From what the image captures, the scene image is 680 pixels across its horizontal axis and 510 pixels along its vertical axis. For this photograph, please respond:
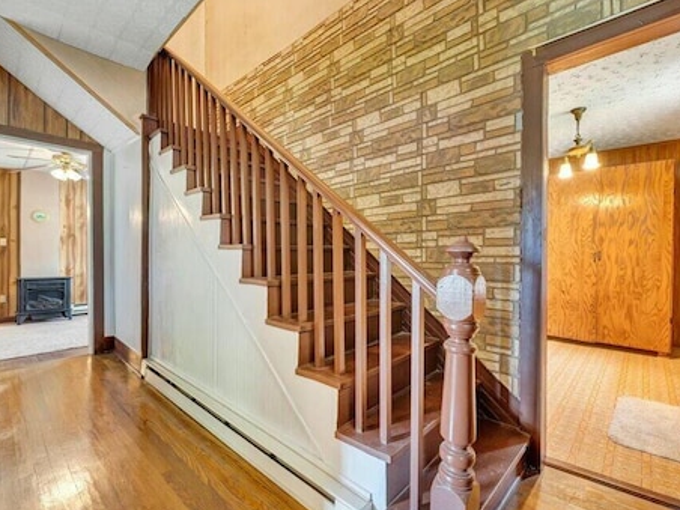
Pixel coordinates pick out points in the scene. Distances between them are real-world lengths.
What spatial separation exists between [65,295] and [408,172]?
6.50m

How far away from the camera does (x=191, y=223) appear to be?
2515mm

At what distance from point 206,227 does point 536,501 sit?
2.27m

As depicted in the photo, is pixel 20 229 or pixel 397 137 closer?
pixel 397 137

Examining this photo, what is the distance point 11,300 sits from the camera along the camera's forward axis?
6.15 m

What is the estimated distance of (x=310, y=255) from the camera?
2426 millimetres

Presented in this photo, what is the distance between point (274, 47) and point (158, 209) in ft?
6.24

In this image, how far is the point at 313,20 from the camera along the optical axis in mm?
3113

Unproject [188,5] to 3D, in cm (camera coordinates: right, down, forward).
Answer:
(-96, -161, 244)

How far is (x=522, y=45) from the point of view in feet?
5.76

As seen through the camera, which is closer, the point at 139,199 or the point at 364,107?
the point at 364,107

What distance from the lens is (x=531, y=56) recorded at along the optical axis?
172 cm

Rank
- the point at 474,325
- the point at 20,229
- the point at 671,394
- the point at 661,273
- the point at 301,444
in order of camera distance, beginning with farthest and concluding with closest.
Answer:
the point at 20,229
the point at 661,273
the point at 671,394
the point at 301,444
the point at 474,325

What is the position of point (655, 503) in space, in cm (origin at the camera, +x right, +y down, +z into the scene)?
(137, 108, 145)

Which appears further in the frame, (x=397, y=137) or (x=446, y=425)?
(x=397, y=137)

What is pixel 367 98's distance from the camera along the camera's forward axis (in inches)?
101

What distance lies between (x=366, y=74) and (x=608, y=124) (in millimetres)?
2572

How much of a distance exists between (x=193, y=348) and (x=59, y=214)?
19.2ft

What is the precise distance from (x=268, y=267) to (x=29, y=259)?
253 inches

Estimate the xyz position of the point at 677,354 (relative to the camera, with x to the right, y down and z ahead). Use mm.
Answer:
(3603, 1059, 3575)

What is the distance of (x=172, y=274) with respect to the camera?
2785 millimetres

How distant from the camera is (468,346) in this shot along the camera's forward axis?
1.10 m

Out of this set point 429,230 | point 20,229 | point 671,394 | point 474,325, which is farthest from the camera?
point 20,229
